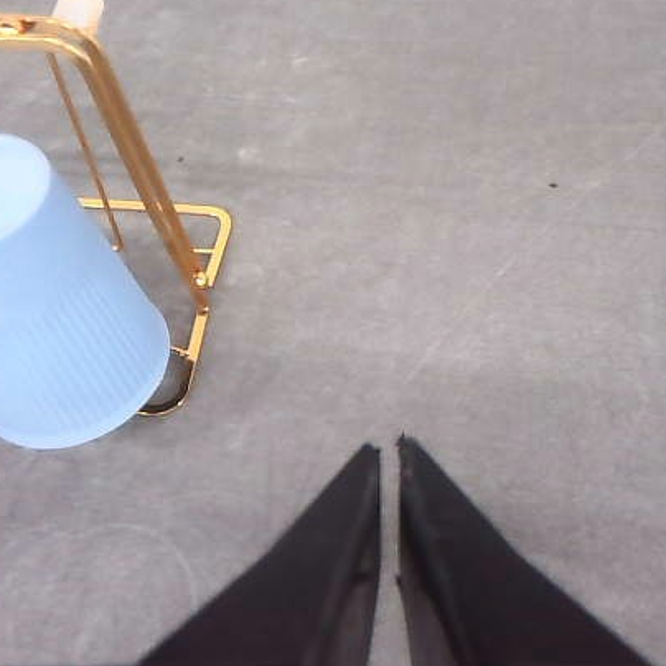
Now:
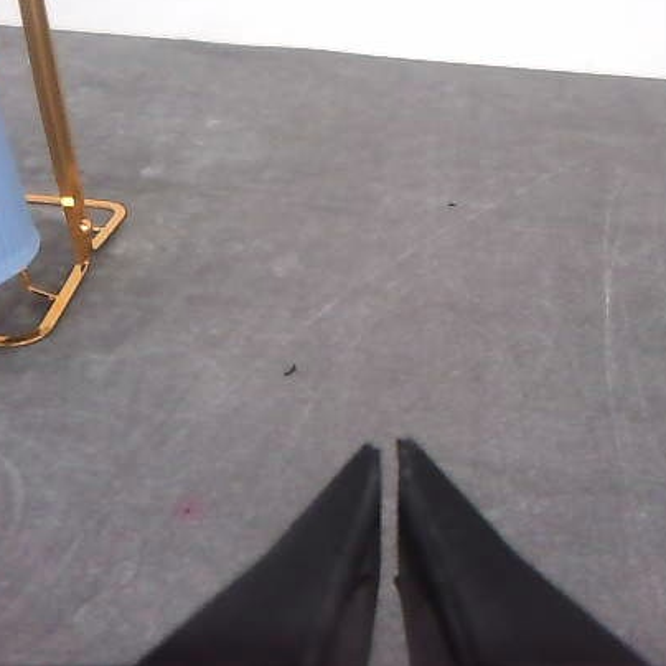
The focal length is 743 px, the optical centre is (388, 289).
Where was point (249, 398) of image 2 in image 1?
hidden
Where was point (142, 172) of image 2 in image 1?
[239, 155]
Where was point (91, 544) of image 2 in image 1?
hidden
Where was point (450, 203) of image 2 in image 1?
[552, 183]
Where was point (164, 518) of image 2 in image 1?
hidden
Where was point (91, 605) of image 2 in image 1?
out of view
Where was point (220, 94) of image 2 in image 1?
[302, 9]
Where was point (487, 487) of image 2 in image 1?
[577, 581]
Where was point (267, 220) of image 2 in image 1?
[366, 223]
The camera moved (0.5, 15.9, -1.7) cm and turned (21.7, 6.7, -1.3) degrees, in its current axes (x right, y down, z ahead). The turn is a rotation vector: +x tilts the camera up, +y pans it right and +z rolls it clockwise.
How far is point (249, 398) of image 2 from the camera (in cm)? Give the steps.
In image 1: hidden, so can't triangulate
Estimated depth ≈ 29.6 cm
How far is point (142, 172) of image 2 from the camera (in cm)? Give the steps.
In image 1: (239, 155)
Lens distortion: small
With the camera's turn undone = (239, 155) rotated by (-21.7, -6.7, 1.3) degrees = (144, 436)
Shift in y = 436 − 172 = 264 px
Pixels from centre = 436 − 289 = 147 px
Depth = (focal length × move down − pixels from centre × move ahead) ÷ shift = (743 × 15.9 − 147 × (-1.7)) ÷ 264 = (11813.7 − (-249.9)) ÷ 264 = 12063.6 ÷ 264 = 45.7 cm
